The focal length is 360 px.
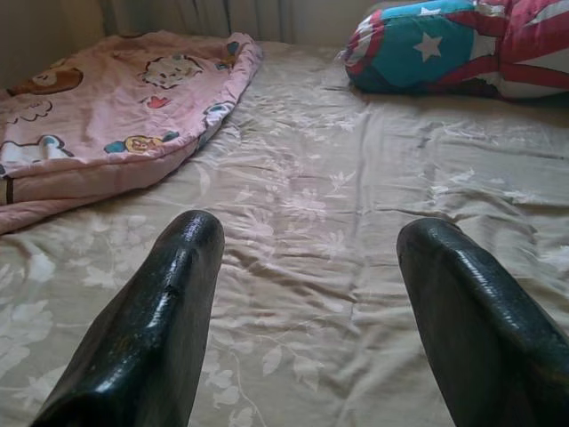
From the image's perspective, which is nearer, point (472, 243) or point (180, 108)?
point (472, 243)

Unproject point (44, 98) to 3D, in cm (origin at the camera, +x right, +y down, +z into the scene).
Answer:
(-59.6, -28.9, 89.6)

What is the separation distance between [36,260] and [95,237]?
82 mm

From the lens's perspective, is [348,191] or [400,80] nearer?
[348,191]

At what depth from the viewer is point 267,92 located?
3.294 ft

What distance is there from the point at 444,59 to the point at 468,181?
405 millimetres

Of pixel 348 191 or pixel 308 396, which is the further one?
pixel 348 191

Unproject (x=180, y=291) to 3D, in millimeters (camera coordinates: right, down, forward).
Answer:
(-19, 15, 66)

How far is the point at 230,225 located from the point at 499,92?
83.0 centimetres

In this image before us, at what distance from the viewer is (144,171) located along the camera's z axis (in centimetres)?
63.5

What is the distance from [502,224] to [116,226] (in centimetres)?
64.2

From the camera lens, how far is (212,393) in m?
0.38

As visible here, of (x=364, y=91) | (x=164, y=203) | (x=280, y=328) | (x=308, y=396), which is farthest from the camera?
(x=364, y=91)

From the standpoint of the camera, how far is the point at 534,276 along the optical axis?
510 mm

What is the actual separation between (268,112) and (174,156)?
31.8 cm

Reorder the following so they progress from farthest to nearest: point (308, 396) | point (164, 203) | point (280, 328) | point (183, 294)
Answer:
point (164, 203)
point (280, 328)
point (308, 396)
point (183, 294)

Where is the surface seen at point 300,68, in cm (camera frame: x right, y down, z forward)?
(5.8, -46.6, 115.1)

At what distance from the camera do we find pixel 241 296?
481mm

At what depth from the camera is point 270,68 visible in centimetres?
114.9

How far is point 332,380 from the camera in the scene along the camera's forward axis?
0.40 metres

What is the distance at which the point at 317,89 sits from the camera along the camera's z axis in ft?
3.37

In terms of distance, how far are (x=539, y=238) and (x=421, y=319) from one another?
0.62m

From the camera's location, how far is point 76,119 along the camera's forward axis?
0.82m
